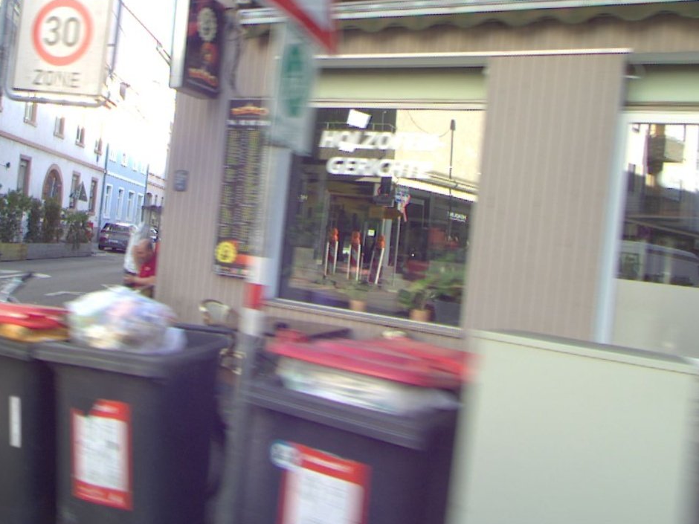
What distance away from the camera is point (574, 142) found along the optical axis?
6.04 metres

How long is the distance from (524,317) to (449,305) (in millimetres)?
734

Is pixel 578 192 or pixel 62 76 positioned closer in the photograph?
pixel 62 76

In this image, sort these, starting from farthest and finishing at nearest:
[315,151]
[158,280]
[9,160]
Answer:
[9,160] → [158,280] → [315,151]

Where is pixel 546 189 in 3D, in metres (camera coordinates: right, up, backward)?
(1.50, 0.55, -6.12)

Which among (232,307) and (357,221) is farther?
(357,221)

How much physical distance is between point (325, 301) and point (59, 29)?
11.1 feet

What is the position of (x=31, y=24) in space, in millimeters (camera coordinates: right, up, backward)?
(-2528, 1831, -5467)

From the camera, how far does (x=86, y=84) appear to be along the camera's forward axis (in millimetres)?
5424

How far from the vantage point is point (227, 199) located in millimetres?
6991

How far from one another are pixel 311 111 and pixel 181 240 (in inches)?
184

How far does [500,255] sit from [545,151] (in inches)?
33.8

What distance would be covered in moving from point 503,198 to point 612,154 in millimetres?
834

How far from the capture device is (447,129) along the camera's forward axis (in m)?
11.8

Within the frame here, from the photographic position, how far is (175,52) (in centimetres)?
650

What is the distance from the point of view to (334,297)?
282 inches

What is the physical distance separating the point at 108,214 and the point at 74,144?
8.71m

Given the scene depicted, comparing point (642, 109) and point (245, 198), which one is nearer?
point (642, 109)

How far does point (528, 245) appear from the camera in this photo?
6.17 metres

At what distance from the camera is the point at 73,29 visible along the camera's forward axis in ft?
17.9

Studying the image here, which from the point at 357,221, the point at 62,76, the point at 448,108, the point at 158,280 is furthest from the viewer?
the point at 357,221

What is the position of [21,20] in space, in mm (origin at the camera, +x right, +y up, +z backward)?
(-2615, 1869, -5479)

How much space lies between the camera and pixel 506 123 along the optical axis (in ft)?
20.5
